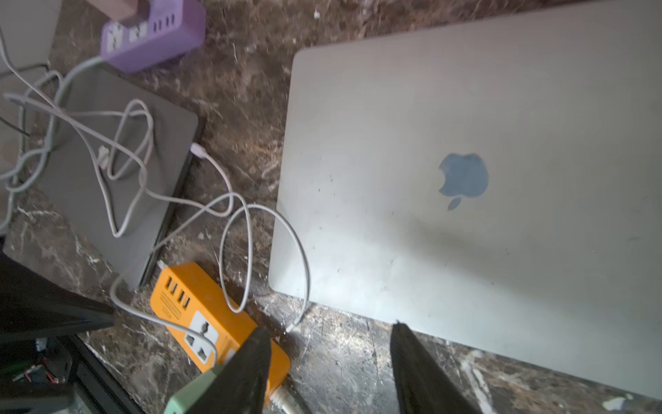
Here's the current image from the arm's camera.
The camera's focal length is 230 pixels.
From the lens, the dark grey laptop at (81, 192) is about 34 cm away.
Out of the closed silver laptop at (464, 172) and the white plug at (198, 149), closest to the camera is the closed silver laptop.
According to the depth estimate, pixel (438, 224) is 17 cm from the camera.
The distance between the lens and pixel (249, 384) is 7 cm.
